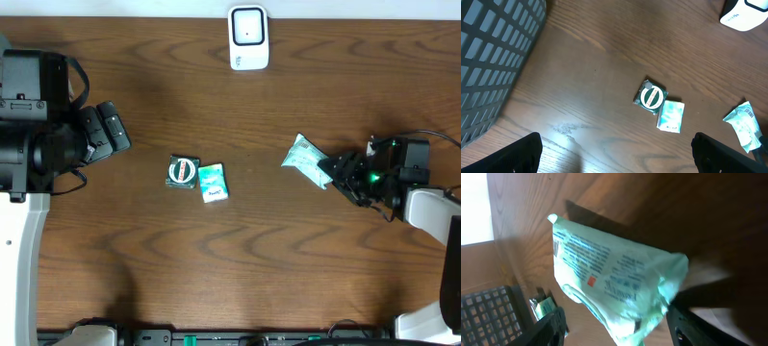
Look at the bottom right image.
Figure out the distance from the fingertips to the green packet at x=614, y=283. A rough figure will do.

23 mm

